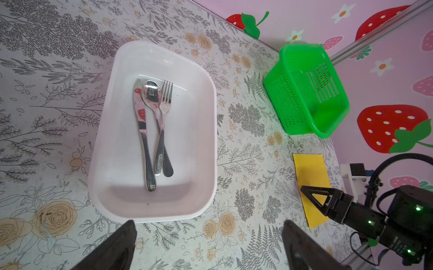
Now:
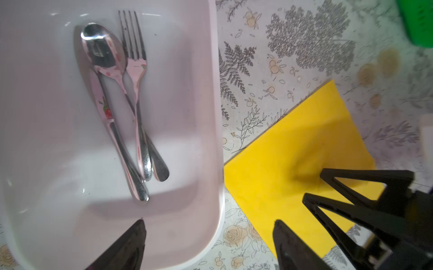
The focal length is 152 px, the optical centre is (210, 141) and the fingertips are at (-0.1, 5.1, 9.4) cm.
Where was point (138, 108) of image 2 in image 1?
[163, 127]
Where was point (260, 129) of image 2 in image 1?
[226, 156]
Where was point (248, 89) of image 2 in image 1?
[220, 133]
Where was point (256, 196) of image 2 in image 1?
[224, 199]
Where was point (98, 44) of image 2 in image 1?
[153, 90]
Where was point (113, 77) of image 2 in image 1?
[152, 108]
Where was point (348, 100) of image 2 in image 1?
[265, 150]
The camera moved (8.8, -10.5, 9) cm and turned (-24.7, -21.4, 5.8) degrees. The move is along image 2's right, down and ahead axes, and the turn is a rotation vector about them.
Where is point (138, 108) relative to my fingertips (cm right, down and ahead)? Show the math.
Same point in image 1: (163, 127)
Lens distortion: small
With the camera's turn undone = (163, 127) rotated by (24.7, 21.4, -5.8) degrees = (215, 58)
Disparity in x = 215 - 138 = 77 px
Pixels from centre = 215 - 210 = 5 px
Depth = (focal length × move right - pixels from centre × move ahead) / disparity = (152 × 8.8 - 5 × 9) / 77 = (1337.6 - 45) / 77 = 1292.6 / 77 = 16.8 cm
Right of the camera ≈ -8.0 cm
Down from the camera ≈ -3.5 cm
From the fingertips = (right, down, depth) - fingertips = (-8.0, -3.5, 16.8) - (-0.1, 5.1, 9.4) = (-7.9, -8.6, 7.4) cm
Between the fingers? no
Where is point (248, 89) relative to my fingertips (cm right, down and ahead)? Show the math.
Same point in image 1: (220, 133)
Lens distortion: small
With the camera's turn undone = (220, 133) rotated by (24.7, 21.4, -5.8) degrees = (283, 50)
Disparity in y = 50 - 89 = -39 px
Pixels from centre = 50 - 141 = -91 px
Depth = (focal length × move down - pixels from centre × move ahead) / disparity = (152 × (-10.5) - (-91) × 9) / (-39) = (-1596 - (-819)) / (-39) = -777 / (-39) = 19.9 cm
Right of the camera ≈ 5.1 cm
Down from the camera ≈ -6.4 cm
From the fingertips = (right, down, depth) - fingertips = (5.1, -6.4, 19.9) - (-0.1, 5.1, 9.4) = (5.2, -11.5, 10.5) cm
Between the fingers? no
